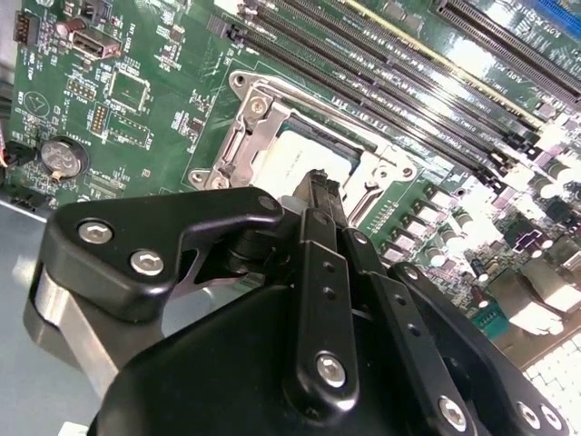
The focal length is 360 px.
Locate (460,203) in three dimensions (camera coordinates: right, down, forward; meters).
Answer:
(0.091, -0.006, 0.191)

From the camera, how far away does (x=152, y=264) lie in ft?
0.243

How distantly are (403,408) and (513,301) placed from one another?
165mm

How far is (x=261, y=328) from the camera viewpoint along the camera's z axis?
3.00 inches

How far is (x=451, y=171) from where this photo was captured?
7.16 inches

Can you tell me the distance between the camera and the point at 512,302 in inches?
7.81

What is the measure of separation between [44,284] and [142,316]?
0.075 ft

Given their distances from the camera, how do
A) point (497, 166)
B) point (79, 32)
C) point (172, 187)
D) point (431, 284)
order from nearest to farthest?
1. point (431, 284)
2. point (79, 32)
3. point (497, 166)
4. point (172, 187)

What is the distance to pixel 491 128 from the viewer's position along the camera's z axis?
166 millimetres

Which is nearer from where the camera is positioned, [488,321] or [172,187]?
[172,187]

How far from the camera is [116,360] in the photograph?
0.065 m

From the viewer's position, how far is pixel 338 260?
0.101 metres

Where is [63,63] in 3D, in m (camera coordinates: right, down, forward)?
(-0.105, -0.070, 0.164)

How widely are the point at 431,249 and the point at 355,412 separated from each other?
0.157 m

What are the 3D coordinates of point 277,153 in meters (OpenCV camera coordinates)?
(-0.006, -0.030, 0.174)

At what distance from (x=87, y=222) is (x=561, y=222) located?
206mm

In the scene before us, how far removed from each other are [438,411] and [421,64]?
0.456ft

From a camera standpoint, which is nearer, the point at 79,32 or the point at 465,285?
the point at 79,32

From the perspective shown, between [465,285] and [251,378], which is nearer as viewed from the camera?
[251,378]

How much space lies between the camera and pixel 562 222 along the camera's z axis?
7.02 inches

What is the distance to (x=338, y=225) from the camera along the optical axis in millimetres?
138

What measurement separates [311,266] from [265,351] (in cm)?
2.7

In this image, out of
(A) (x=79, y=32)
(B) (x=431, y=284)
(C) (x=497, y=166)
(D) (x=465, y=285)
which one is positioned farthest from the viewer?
(D) (x=465, y=285)
